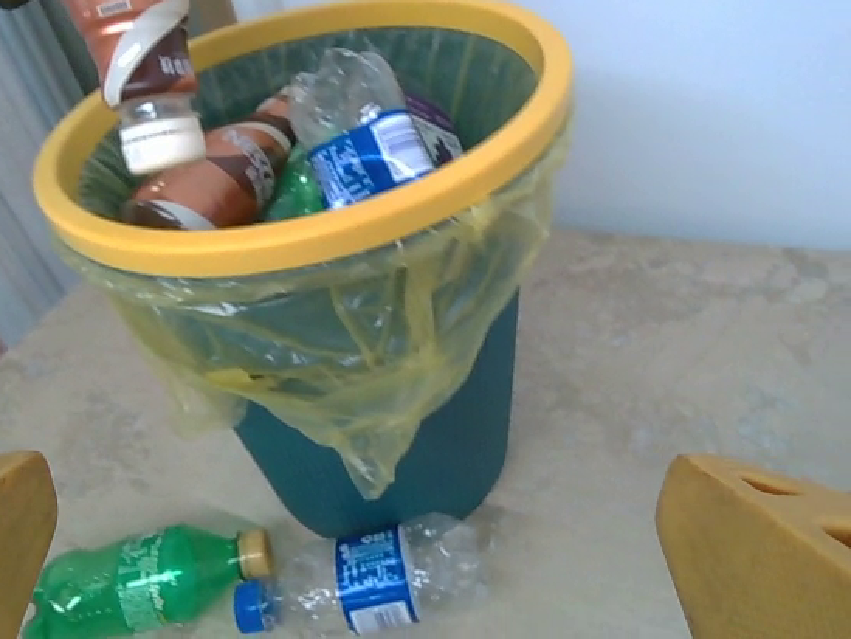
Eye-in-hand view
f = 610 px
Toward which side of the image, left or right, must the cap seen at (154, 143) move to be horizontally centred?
right

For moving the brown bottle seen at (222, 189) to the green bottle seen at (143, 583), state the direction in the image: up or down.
down

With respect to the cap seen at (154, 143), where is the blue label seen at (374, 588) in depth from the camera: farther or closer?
farther

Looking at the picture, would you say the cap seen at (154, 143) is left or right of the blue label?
left

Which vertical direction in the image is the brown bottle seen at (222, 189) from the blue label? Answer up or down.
up

